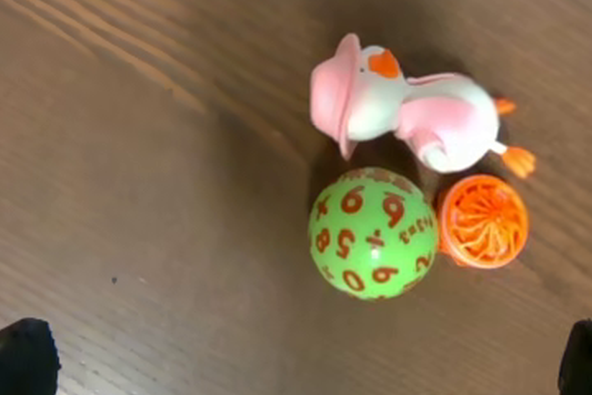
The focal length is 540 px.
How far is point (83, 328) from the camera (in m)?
0.275
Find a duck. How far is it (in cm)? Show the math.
Pixel: (436, 109)
Edges: (312, 82), (535, 165)
Span in pixels = sqrt((535 - 312)**2 + (165 - 82)**2) = 238 px
Physical span ~ 13.2 cm
Depth = focal length * physical span / span in pixels = 540 * 13.2 / 238 = 29.9 cm
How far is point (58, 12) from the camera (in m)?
0.305
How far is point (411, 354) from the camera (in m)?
0.303
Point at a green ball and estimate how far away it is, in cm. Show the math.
Pixel: (374, 232)
Edges: (374, 168), (374, 298)
Span in pixels = 298 - 168 = 130 px
Physical span ~ 6.2 cm
Depth = focal length * physical span / span in pixels = 540 * 6.2 / 130 = 25.8 cm
